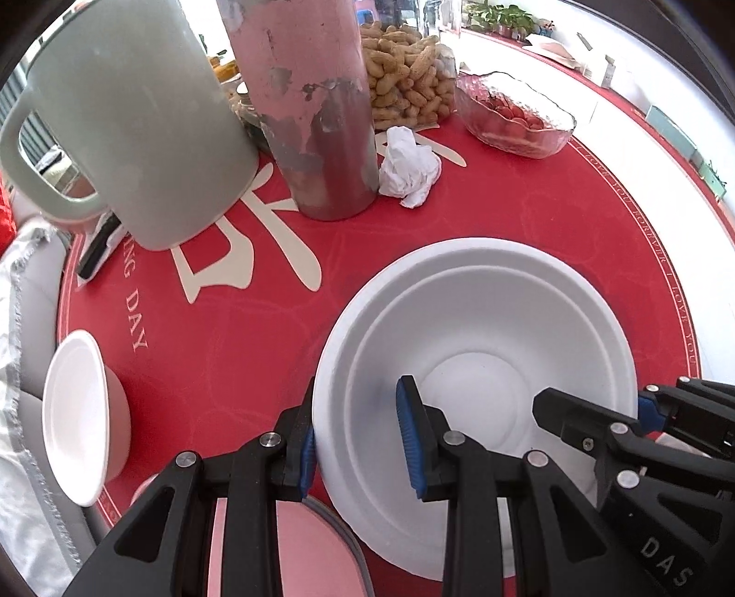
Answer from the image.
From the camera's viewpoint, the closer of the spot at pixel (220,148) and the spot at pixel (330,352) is the spot at pixel (330,352).
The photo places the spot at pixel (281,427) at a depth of 0.08 meters.
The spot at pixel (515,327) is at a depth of 0.12 meters.
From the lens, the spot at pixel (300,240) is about 0.17 meters away.
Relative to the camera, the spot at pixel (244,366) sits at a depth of 0.14 meters.
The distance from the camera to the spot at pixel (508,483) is 0.06 meters.
